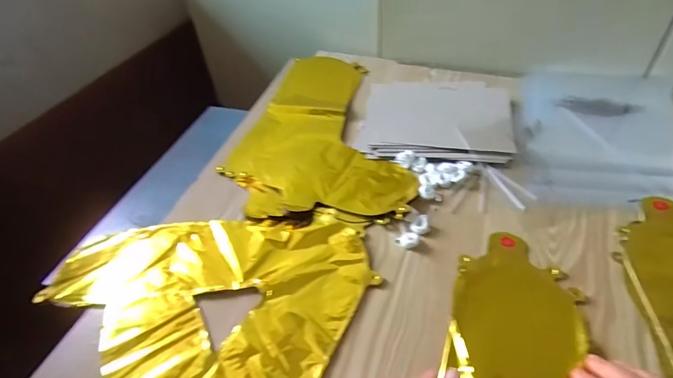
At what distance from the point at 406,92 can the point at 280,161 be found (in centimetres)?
27.1

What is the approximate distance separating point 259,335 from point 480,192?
0.330 meters

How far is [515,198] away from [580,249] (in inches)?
3.77

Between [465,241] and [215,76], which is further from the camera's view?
[215,76]

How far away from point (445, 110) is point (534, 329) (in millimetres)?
370

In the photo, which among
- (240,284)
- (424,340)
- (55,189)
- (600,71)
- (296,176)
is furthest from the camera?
(55,189)

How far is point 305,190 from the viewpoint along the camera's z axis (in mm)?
540

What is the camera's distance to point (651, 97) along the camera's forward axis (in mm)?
691

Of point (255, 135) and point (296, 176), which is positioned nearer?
point (296, 176)

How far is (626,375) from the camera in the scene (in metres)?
0.311

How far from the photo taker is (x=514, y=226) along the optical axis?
485 mm

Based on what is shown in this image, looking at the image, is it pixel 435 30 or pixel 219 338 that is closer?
pixel 219 338

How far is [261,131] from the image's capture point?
2.123 ft

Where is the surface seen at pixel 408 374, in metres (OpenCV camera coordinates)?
(0.067, 0.172, 0.370)

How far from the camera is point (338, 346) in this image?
391 millimetres

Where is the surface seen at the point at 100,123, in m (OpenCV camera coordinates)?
(-0.576, -0.160, 0.974)

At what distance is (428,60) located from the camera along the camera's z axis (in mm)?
782

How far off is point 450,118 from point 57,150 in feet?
2.722

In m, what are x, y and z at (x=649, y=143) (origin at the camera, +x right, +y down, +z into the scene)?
(0.559, -0.082, 0.713)

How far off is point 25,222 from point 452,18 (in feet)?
3.064

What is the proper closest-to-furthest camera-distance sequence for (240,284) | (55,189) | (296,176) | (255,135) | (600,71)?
(240,284)
(296,176)
(255,135)
(600,71)
(55,189)

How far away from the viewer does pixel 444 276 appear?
44.0 centimetres

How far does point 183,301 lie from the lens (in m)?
0.435
